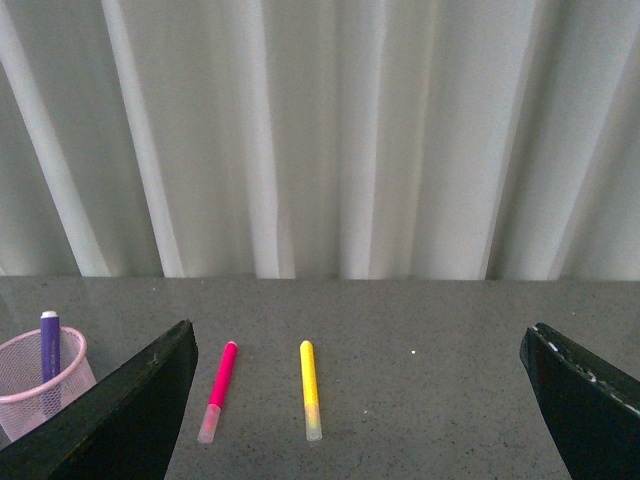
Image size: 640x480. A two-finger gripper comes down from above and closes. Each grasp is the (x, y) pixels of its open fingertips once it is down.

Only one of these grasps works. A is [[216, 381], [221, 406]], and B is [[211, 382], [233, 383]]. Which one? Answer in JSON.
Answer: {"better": "B", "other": "too_narrow"}

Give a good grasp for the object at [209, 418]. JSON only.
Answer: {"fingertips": [[207, 383], [237, 384]]}

